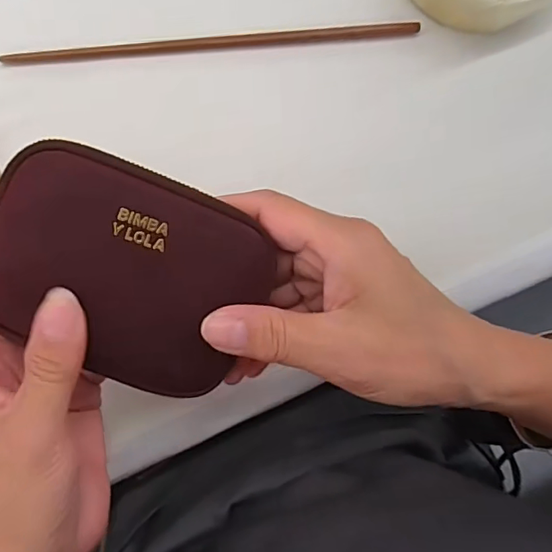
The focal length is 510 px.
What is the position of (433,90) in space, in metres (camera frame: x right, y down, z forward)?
(0.095, -0.115, 0.323)

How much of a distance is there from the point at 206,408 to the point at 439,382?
13.6cm

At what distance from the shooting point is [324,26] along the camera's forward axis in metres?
0.31

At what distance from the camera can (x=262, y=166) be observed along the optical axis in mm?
332

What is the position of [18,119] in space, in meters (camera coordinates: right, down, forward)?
(-0.150, -0.092, 0.272)

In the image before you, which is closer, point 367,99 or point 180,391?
point 180,391

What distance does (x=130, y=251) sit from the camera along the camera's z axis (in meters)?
0.19

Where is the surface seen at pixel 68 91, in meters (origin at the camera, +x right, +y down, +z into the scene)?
(-0.124, -0.111, 0.282)

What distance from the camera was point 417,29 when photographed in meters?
0.31

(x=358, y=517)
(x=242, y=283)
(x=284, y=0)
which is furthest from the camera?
(x=284, y=0)

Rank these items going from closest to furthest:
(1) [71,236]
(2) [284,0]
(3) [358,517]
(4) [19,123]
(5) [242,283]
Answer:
1. (1) [71,236]
2. (5) [242,283]
3. (3) [358,517]
4. (4) [19,123]
5. (2) [284,0]

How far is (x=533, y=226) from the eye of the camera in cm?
34.0

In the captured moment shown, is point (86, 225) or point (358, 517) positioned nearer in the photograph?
point (86, 225)

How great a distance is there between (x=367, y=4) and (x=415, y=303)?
0.682ft

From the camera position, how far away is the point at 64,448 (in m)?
0.19

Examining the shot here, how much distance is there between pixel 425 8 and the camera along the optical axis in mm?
312

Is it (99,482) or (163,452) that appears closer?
(99,482)

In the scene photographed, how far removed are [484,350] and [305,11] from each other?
8.69 inches

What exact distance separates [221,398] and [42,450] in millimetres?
128

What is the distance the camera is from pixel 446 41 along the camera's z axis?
12.55 inches

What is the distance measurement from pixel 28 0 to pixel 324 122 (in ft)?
0.63

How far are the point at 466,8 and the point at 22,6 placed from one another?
25.3cm

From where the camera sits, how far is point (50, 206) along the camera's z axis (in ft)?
0.60
